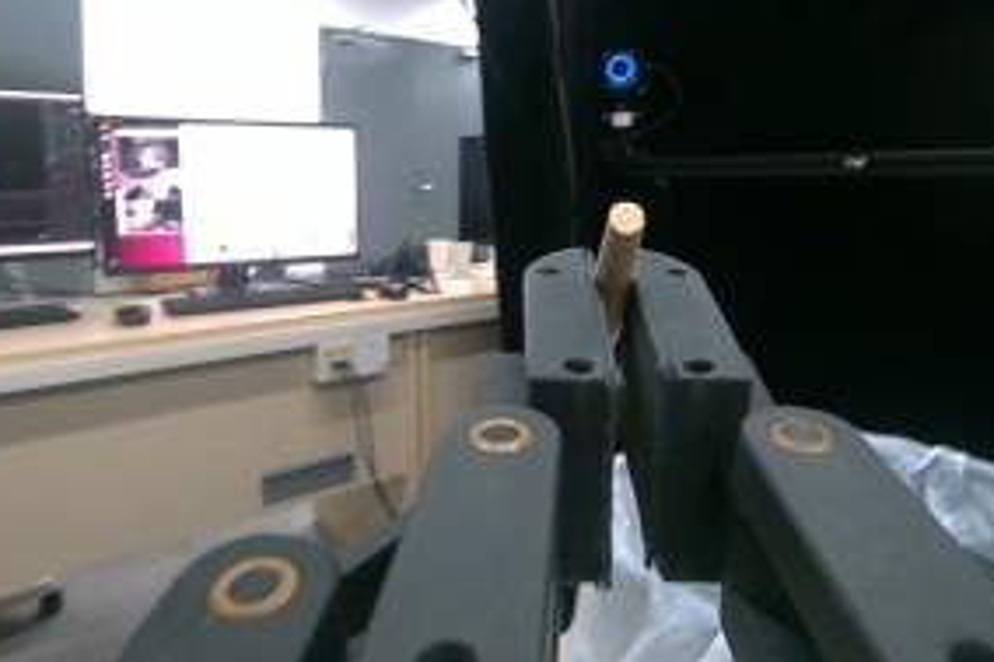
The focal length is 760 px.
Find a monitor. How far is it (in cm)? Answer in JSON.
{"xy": [225, 190], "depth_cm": 179.4}
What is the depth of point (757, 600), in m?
0.075
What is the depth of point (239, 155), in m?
1.803
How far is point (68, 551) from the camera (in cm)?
134.9
